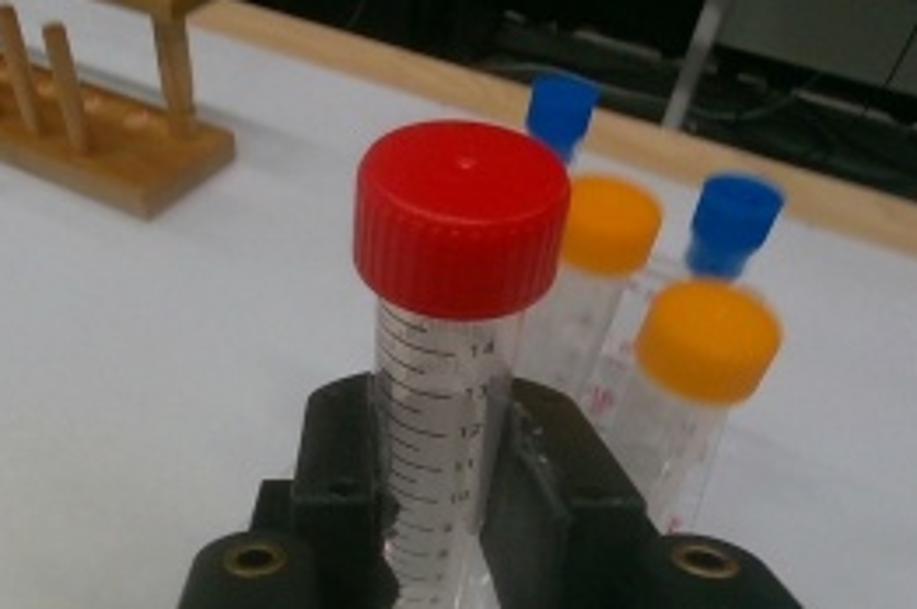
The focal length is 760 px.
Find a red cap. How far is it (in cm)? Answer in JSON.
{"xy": [460, 187], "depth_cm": 6.1}
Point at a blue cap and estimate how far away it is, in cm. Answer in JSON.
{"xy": [740, 204], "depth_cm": 15.5}
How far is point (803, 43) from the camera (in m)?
1.41
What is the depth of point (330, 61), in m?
0.51
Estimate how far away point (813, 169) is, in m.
1.60
